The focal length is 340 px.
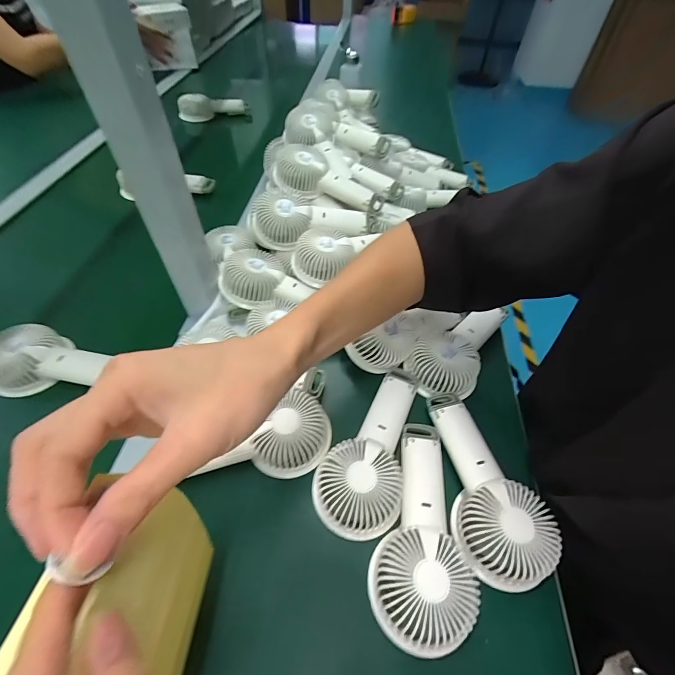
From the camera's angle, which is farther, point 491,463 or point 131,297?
point 131,297

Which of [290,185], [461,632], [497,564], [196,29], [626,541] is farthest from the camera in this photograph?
[196,29]

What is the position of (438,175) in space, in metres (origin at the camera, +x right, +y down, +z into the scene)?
(0.203, -0.327, 0.683)

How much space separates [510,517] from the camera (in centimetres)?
30.4

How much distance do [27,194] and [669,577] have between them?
835 millimetres

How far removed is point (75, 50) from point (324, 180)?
1.122 ft

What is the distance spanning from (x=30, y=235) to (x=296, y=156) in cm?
42.5

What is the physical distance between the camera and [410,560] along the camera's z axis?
0.284 m

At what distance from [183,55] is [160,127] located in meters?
1.035

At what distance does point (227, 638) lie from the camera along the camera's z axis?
0.296 m

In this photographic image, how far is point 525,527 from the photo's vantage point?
0.975 feet

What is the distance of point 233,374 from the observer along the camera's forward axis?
18.3cm

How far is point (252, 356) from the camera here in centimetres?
19.2

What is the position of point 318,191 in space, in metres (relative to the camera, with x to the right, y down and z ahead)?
(-0.031, -0.236, 0.547)

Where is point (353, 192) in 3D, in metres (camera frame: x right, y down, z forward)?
(0.025, -0.234, 0.547)

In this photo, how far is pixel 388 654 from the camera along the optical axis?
0.300 m

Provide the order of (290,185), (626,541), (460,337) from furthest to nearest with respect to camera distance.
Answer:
(290,185)
(460,337)
(626,541)

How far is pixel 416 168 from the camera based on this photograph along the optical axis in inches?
26.63

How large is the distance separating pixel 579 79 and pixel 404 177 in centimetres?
210.8

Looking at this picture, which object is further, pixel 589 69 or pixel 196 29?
pixel 589 69

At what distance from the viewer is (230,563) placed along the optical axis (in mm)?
343

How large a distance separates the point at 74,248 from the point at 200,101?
1.911ft

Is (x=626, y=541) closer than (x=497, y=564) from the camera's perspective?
Yes
